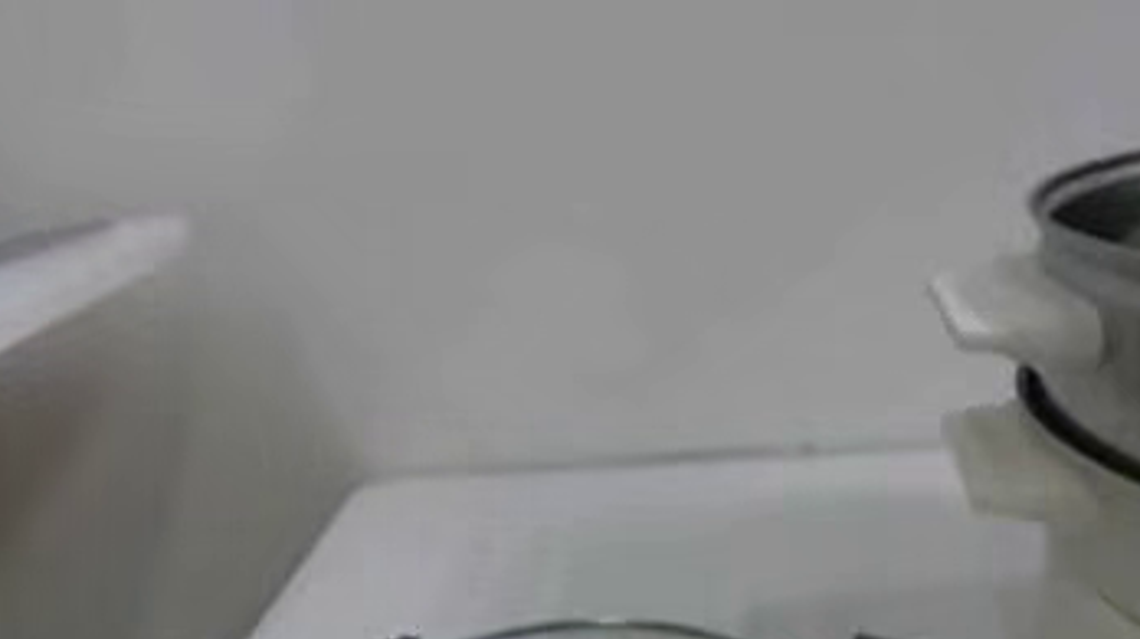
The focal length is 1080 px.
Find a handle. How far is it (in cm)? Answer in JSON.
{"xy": [1013, 316], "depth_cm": 36.2}
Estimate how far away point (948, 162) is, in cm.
67.8
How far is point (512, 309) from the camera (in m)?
0.748
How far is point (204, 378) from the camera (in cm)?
79.4
